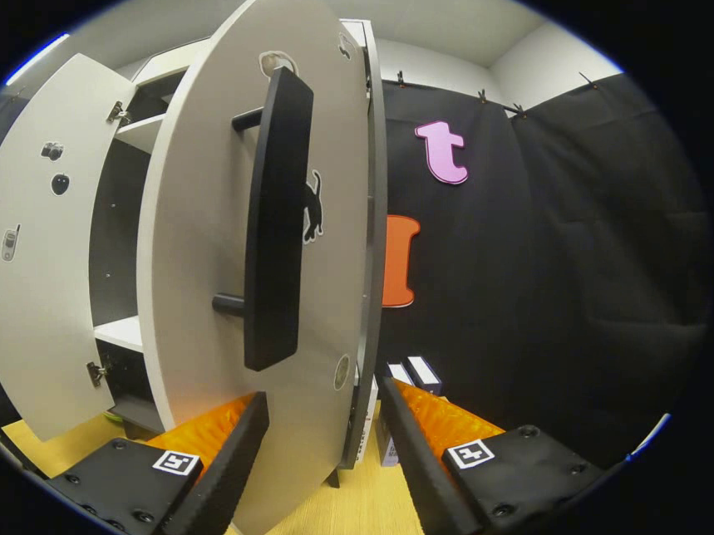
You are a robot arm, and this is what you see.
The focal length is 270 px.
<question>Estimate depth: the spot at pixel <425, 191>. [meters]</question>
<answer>Looks like 0.853 meters.</answer>
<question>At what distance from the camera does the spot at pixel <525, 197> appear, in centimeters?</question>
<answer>It's roughly 85.1 centimeters from the lens.</answer>
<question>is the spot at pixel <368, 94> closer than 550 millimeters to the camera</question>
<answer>yes</answer>
